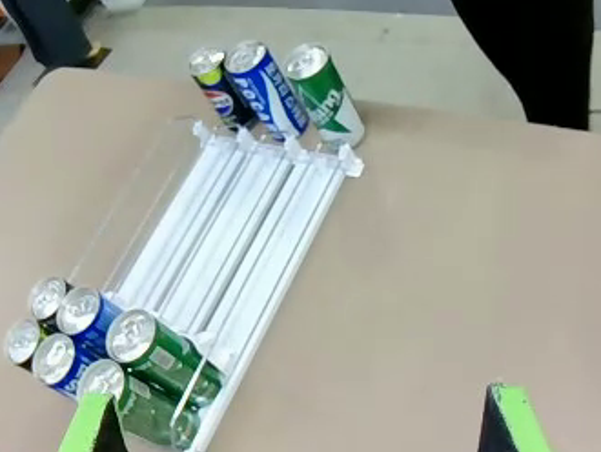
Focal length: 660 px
Give me the width of the green can at (153, 352), please.
A. 52 millimeters B. 24 millimeters
Answer:
A.
How far from the camera would you say the green can at (153, 352) is?
A. 929 millimeters B. 553 millimeters
Answer:
B.
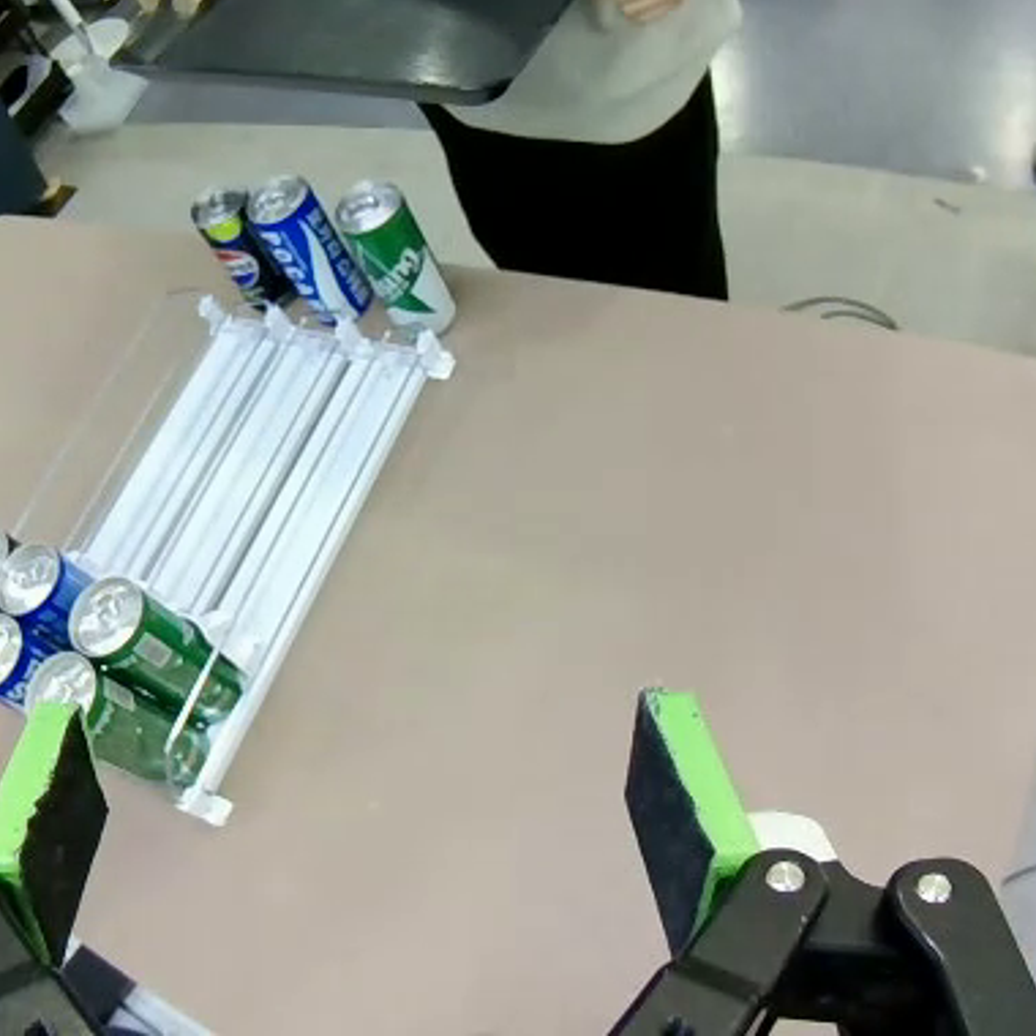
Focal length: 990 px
How far from the camera would you say the blue can at (42, 584) is?
A. 591 millimeters B. 1364 millimeters C. 2073 millimeters D. 898 millimeters
Answer:
A.
